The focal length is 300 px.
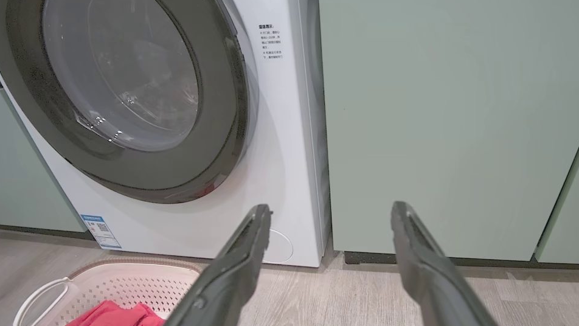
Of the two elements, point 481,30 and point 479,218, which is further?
point 479,218

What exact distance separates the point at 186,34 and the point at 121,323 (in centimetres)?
52.0

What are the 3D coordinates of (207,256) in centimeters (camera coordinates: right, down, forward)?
(-20.4, 23.5, 78.0)

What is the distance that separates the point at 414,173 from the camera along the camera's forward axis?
521mm

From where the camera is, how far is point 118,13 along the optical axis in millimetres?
516

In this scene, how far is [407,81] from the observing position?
0.444m

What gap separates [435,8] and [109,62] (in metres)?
0.561

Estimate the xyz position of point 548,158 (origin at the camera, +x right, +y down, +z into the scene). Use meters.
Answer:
(0.439, -0.008, 0.452)

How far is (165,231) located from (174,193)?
198mm

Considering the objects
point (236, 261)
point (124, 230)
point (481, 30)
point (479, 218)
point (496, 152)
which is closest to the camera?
point (236, 261)

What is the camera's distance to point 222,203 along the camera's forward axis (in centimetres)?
66.4

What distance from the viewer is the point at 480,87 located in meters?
0.424

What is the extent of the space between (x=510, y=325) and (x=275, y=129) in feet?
1.978

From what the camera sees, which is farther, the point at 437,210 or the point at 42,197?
the point at 42,197

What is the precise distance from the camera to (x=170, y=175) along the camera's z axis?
60.3cm

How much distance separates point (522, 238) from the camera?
0.542 m

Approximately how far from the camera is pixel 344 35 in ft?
1.418

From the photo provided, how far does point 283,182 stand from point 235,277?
1.686 ft

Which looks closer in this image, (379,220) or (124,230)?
(379,220)

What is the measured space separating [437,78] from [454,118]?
0.074m

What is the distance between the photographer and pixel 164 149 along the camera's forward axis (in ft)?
2.020

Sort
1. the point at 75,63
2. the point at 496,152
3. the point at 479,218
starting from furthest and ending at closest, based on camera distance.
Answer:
the point at 75,63 → the point at 479,218 → the point at 496,152

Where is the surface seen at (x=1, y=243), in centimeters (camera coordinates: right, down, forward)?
(-91.9, 25.8, 103.3)
